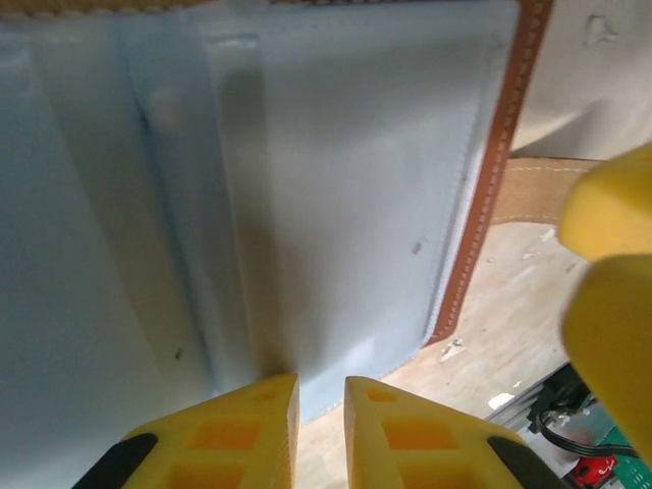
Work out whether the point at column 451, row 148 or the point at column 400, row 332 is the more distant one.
The point at column 400, row 332.
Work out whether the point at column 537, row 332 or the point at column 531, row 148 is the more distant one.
The point at column 537, row 332.
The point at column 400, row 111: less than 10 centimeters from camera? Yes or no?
Yes.
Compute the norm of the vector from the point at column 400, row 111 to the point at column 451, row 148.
Approx. 1.9 centimeters.
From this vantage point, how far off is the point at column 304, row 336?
Approx. 9.1 centimeters.
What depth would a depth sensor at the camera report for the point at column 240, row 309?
Approx. 7.6 centimeters.
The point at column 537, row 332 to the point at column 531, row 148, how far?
Approx. 13.1 centimeters.
